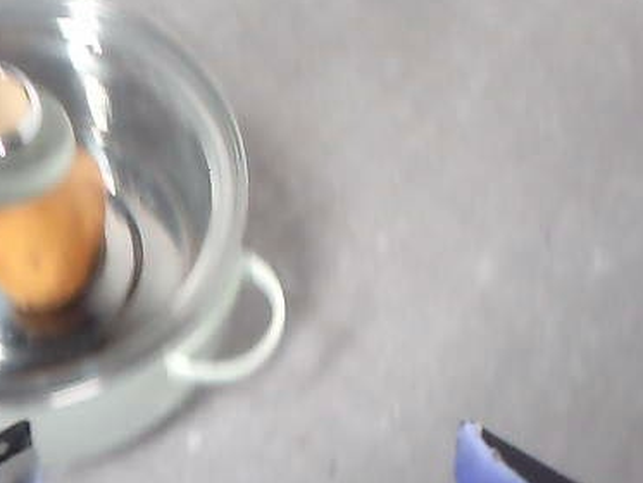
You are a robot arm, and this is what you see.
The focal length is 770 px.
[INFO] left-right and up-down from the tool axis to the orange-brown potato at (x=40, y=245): 11 cm to the left; 5 cm down
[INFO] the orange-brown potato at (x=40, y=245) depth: 40 cm
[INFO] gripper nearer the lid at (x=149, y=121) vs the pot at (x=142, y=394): the pot
